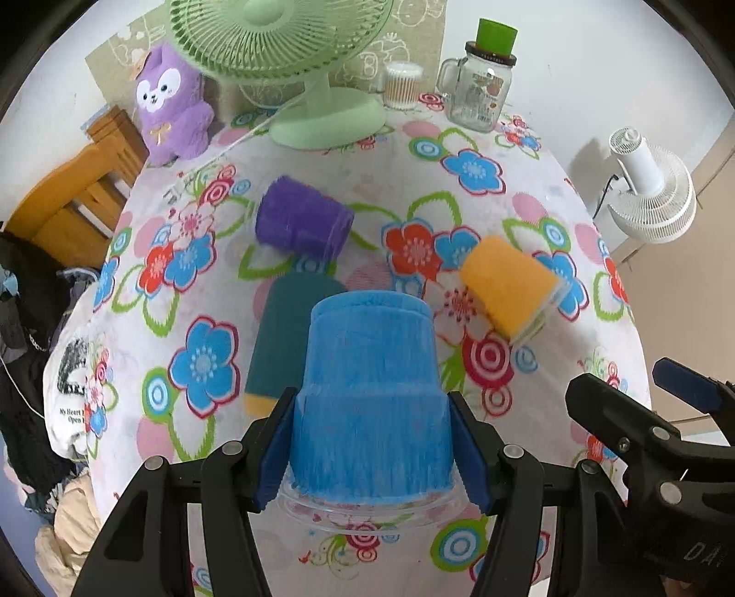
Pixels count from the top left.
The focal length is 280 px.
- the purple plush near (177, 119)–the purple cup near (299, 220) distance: 31.7 cm
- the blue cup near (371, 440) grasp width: 5.3 cm
